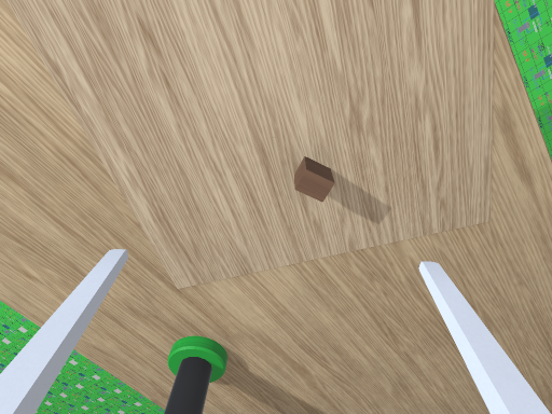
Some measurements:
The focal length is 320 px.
lateral delta fingertips to the block near <314, 179>
Report lengths in inches.
Answer:
1.3 in right
lateral delta fingertips to point <384, 68>
Report lengths in inches.
Answer:
3.8 in right
lateral delta fingertips to point <9, 211>
Report lengths in inches.
Answer:
13.0 in left
What is the forward (approach-axis) distance from the jaw tips to the block near <314, 179>? Report lengths in inches.
Answer:
about 7.5 in
